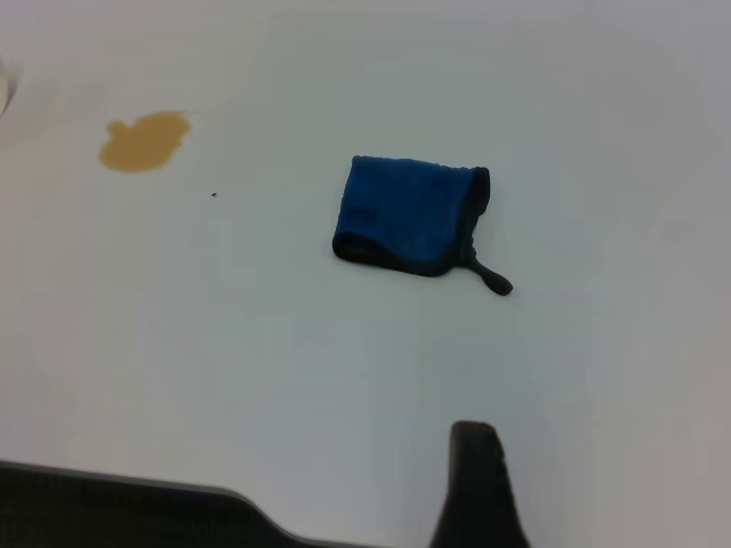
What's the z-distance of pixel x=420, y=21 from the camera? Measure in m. About 0.703 m
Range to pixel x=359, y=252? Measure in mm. About 546 mm
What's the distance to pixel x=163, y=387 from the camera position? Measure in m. About 0.495 m
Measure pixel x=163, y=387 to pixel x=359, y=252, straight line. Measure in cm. About 17.7 cm
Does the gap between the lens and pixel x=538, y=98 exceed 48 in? No
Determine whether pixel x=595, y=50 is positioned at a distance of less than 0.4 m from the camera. No
